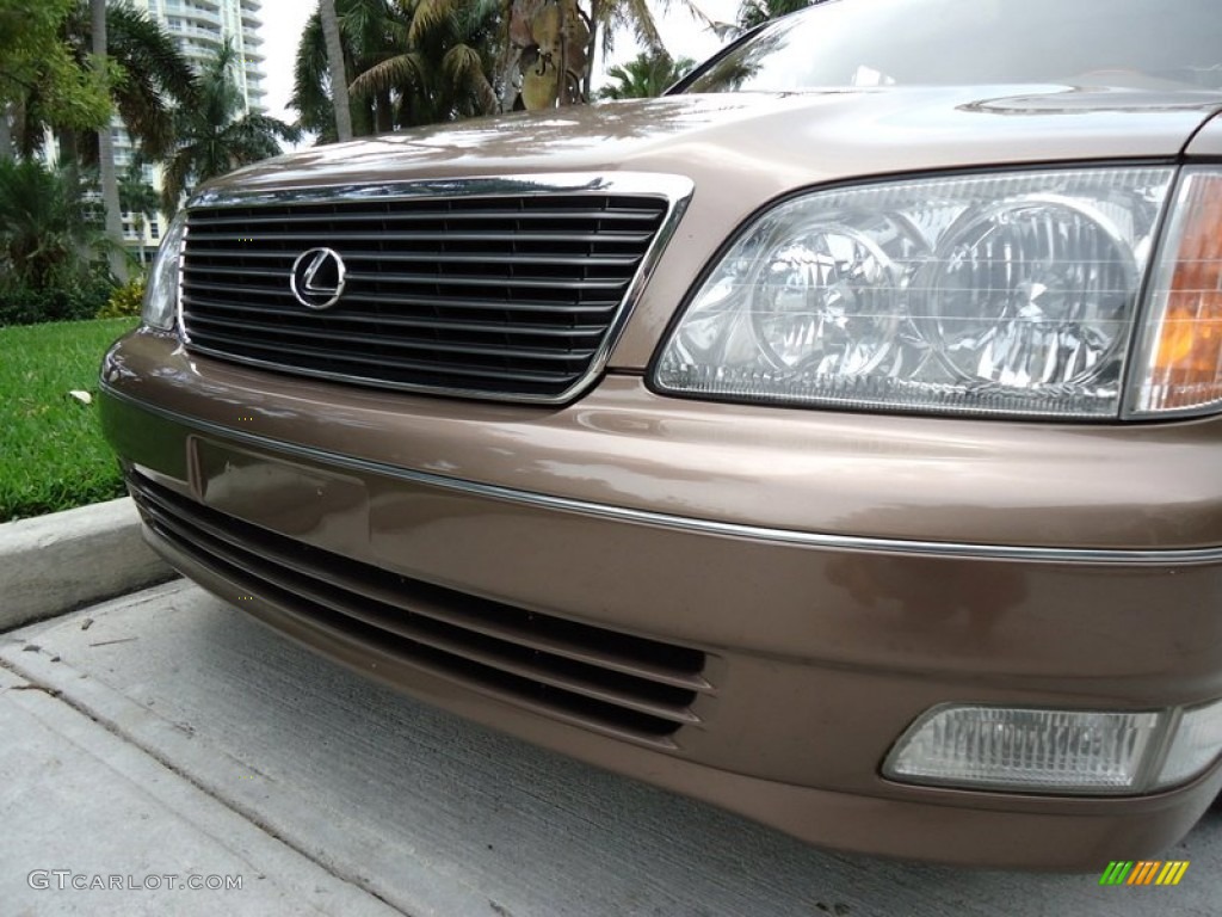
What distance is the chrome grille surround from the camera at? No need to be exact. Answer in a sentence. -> The chrome grille surround lies at roughly 1.3 m from the camera.
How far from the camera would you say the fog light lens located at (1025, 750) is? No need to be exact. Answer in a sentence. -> The distance from the camera to the fog light lens located at (1025, 750) is 1.1 m.
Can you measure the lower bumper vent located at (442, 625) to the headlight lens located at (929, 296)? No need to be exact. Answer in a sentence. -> The direct distance between the lower bumper vent located at (442, 625) and the headlight lens located at (929, 296) works out to 0.6 m.
